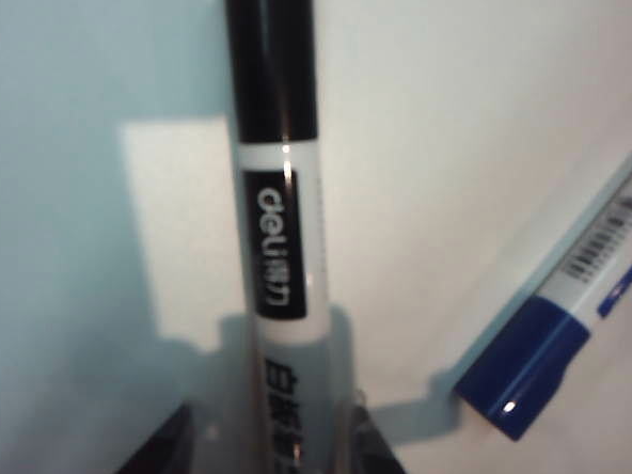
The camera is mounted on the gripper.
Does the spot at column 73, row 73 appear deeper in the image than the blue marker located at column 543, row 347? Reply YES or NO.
NO

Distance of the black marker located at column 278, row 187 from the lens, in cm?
8.5 cm.

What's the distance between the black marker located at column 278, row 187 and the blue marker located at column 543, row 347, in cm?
I'd say 7.4 cm.

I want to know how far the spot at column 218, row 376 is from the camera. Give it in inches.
The camera is 4.2 in from the spot at column 218, row 376.

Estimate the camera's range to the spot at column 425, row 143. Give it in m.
0.107 m.

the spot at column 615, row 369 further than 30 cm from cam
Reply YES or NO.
NO

